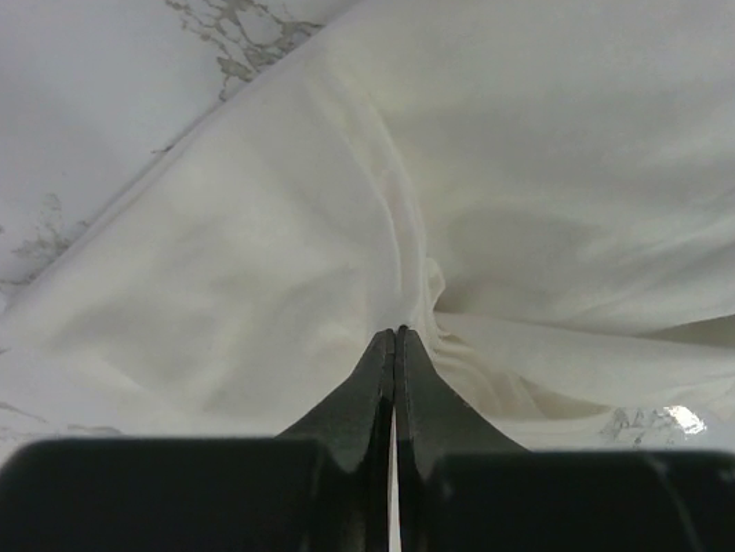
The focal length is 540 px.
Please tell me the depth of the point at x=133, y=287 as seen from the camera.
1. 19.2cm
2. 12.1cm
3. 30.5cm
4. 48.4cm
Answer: 1.
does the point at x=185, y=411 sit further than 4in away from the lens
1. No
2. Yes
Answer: 2.
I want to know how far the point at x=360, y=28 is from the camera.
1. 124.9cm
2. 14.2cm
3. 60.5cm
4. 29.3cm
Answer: 2.
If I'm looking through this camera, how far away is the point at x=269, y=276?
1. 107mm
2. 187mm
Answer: 2.
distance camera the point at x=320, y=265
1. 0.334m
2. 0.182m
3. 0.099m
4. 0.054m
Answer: 2.
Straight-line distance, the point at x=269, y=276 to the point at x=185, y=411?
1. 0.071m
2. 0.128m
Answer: 1.
